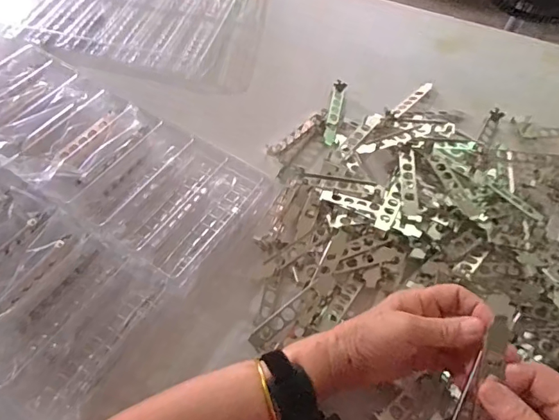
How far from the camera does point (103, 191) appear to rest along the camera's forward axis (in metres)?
0.53

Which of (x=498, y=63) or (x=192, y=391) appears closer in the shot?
(x=192, y=391)

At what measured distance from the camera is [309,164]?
0.62 metres

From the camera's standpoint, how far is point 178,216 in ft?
1.69

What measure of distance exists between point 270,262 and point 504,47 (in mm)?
609

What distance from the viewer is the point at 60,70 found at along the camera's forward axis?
630 mm

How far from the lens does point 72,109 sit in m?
0.56

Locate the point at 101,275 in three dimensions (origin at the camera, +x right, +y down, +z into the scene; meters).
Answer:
(-0.192, 0.070, 0.460)

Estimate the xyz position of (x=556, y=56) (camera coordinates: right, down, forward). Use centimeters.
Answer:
(47.1, -26.3, 82.1)

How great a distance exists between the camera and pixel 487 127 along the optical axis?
0.69 meters

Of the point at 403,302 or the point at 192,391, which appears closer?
the point at 192,391

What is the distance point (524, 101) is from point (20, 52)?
0.77m

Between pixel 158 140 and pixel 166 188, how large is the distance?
0.08 metres

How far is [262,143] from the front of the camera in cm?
64.1

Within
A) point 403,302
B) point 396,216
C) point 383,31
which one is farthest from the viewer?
point 383,31

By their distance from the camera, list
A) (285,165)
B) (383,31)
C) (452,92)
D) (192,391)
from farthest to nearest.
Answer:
(383,31) → (452,92) → (285,165) → (192,391)

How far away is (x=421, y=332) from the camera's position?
390 millimetres

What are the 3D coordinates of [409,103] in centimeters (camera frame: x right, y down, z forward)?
(18.9, -15.9, 69.1)

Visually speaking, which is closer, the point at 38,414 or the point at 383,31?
the point at 38,414

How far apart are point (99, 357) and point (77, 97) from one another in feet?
1.14

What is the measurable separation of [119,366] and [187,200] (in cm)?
20.0

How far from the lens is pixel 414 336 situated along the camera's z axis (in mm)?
389

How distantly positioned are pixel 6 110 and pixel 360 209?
0.48 m
